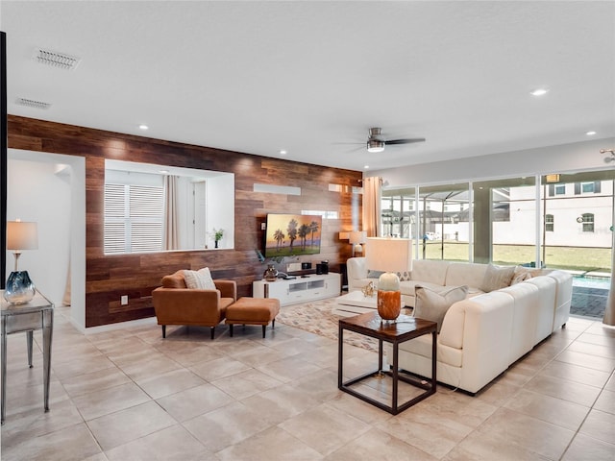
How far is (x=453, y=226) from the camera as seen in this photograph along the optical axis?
301 inches

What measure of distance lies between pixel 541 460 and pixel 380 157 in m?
5.53

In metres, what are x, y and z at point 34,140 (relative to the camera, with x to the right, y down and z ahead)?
(-3.35, -1.10, 4.54)

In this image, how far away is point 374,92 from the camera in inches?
143

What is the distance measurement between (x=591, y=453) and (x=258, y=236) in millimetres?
5392

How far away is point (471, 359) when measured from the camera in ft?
10.3

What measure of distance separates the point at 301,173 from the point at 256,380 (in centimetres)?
486

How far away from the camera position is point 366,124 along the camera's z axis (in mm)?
4754

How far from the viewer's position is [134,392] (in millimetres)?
3230

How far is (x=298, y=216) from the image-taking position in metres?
7.29

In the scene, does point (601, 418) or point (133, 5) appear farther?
point (601, 418)

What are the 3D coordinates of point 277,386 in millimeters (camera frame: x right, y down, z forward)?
(-273, 1408, 3340)

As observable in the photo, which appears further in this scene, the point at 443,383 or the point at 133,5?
the point at 443,383

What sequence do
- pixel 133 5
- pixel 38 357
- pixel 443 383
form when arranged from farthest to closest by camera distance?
pixel 38 357 > pixel 443 383 > pixel 133 5

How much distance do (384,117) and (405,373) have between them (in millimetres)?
2881

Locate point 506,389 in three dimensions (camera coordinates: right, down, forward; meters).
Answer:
(1.77, 1.42, 3.30)

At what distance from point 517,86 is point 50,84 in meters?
4.35

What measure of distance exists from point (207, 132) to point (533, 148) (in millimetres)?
5285

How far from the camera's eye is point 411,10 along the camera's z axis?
7.35 ft

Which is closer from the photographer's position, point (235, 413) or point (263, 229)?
point (235, 413)

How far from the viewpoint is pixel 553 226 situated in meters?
6.30

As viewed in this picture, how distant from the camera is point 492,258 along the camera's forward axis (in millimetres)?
7035

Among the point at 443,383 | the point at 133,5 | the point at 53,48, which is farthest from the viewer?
the point at 443,383
